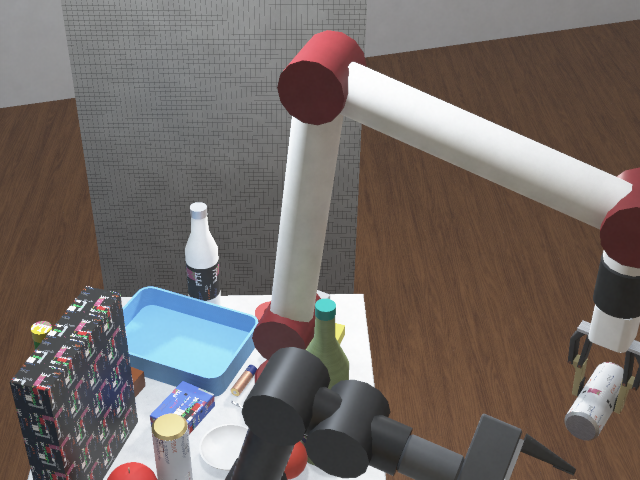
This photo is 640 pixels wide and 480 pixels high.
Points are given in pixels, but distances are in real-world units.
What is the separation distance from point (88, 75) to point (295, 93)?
0.778 m

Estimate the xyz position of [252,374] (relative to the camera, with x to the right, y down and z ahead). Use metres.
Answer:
(-0.117, 0.234, 1.659)

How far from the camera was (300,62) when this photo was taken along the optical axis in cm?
122.2

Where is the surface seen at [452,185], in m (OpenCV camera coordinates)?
(0.538, -0.221, 3.868)

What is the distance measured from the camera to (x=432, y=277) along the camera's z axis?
3.375m

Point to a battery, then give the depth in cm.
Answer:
(243, 380), 164.0 cm

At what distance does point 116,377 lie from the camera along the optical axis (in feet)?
4.798

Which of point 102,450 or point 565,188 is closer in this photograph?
point 565,188

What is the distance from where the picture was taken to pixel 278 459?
115.6 cm

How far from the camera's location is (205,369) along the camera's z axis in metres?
1.682

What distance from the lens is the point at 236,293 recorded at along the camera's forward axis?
7.304 feet

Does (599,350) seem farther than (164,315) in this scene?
Yes

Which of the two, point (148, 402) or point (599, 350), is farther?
point (599, 350)

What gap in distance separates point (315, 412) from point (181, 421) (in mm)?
374

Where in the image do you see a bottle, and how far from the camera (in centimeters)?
(202, 258), 172.0 centimeters

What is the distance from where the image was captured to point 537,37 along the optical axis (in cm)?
506.9

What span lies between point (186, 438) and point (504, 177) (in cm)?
59.7

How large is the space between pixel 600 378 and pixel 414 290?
1.878m

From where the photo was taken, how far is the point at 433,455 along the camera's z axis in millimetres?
1090
